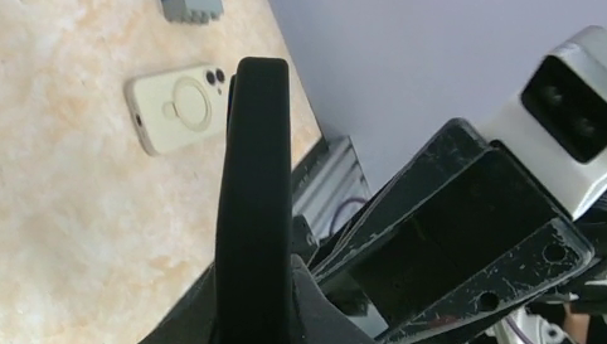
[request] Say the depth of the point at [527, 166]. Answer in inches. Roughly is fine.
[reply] 10
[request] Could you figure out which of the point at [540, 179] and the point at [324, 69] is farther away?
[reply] point at [324, 69]
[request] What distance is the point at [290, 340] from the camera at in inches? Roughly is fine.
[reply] 4
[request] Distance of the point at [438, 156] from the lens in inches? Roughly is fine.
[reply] 10
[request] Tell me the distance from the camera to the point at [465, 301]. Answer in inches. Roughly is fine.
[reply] 9
